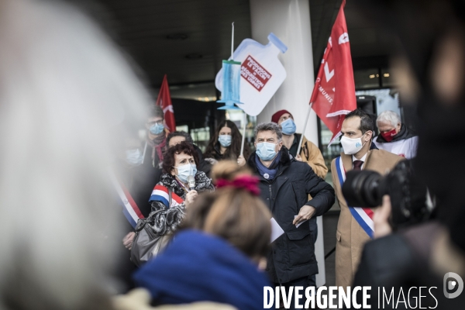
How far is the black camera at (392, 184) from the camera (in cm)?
138.8
